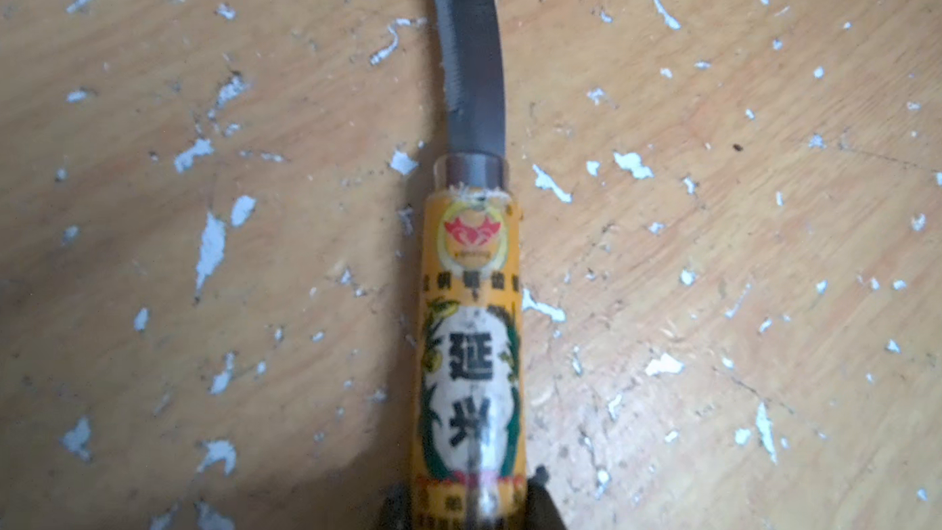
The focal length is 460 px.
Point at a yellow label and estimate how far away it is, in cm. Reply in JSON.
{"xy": [467, 447], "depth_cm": 7.7}
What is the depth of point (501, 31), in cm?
11.9
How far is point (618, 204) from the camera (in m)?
0.119
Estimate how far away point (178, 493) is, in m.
0.090
